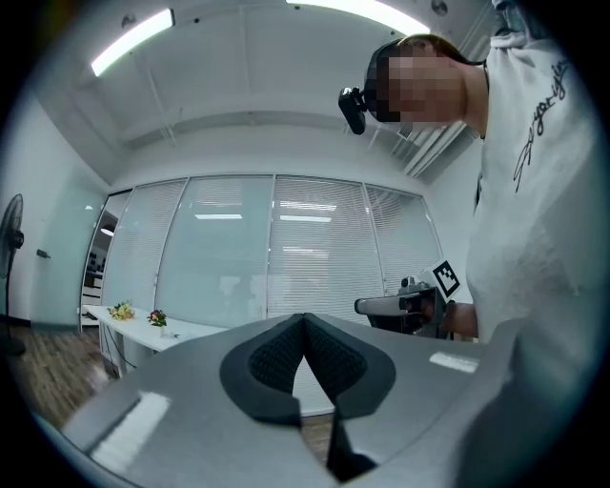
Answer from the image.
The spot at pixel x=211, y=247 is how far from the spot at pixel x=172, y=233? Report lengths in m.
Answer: 0.52 meters.
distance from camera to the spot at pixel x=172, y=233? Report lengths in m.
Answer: 1.17 meters.
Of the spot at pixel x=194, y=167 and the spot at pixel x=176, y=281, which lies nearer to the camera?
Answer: The spot at pixel x=176, y=281.
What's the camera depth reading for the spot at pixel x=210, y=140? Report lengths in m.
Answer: 1.67 meters.
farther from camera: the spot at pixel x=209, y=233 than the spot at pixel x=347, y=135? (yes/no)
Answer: No.
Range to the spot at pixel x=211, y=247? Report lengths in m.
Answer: 1.18 meters.
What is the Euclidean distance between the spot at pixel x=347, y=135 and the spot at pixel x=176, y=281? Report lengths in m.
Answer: 3.00 meters.
